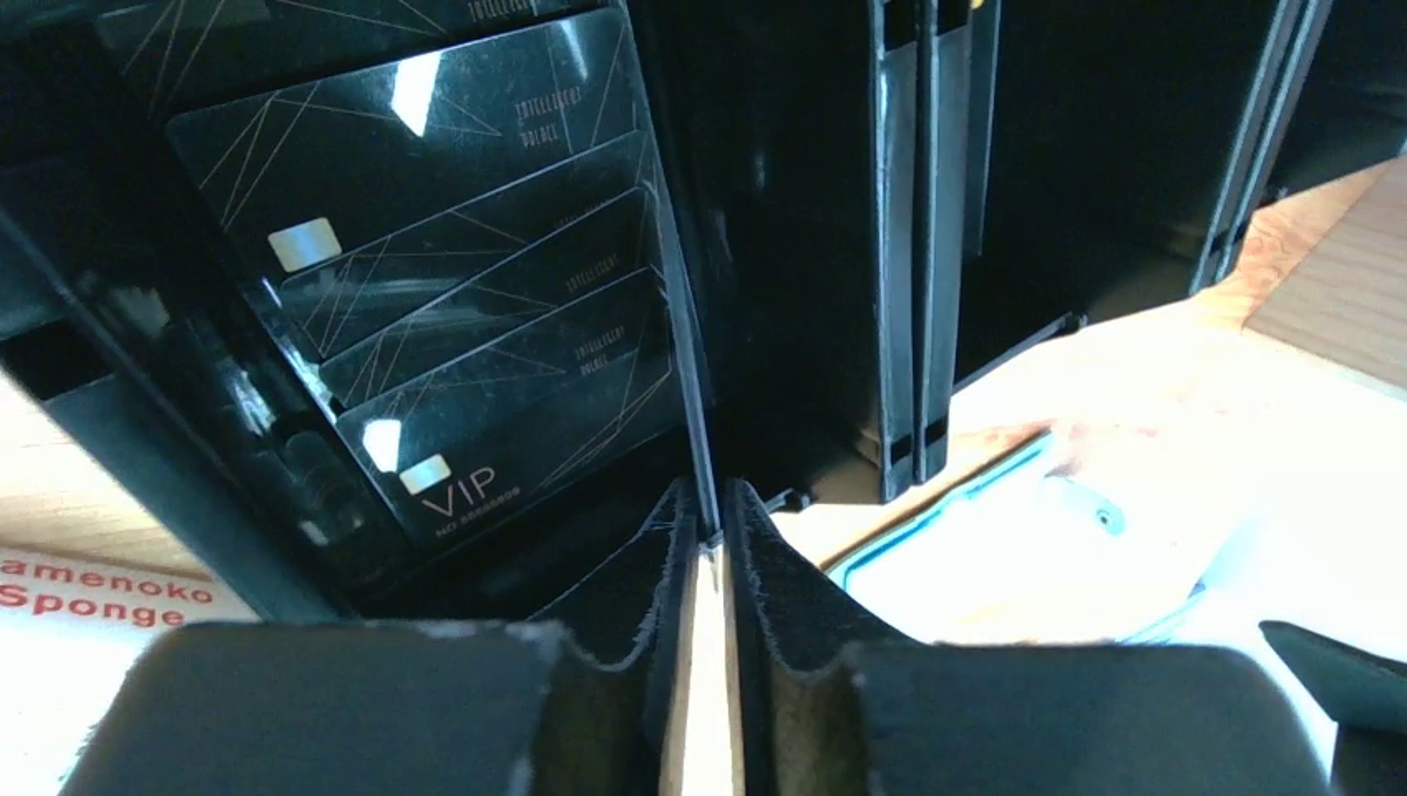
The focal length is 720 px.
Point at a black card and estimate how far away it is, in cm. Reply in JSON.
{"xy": [344, 299], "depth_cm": 14.9}
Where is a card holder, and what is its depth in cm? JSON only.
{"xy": [588, 252], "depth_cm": 17.5}
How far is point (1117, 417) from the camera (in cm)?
42.9
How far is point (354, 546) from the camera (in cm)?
18.0
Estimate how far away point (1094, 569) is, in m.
0.55
